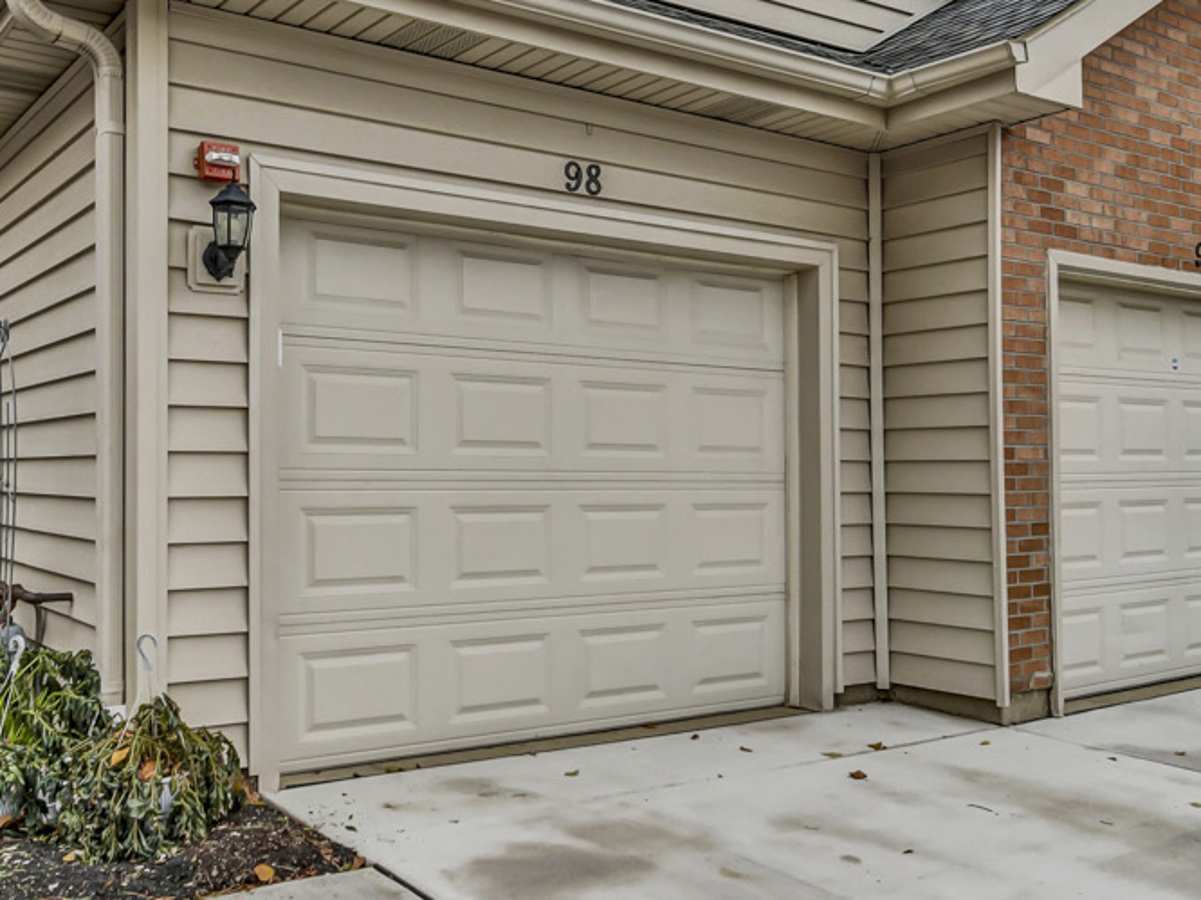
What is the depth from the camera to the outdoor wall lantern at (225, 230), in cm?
437.1
